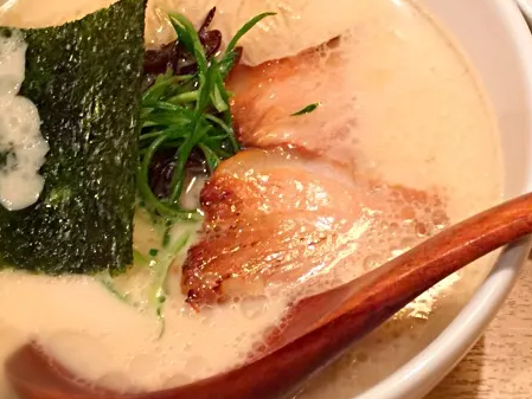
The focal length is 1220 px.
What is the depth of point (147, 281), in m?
0.347
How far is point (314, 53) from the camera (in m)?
0.395
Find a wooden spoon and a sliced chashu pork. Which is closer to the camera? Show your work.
Wooden spoon: pixel (348, 311), depth: about 31.0 cm
Sliced chashu pork: pixel (297, 225), depth: about 35.8 cm
Comparison: 31.0 < 35.8
Closer to the camera: wooden spoon
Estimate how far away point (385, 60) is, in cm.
39.5
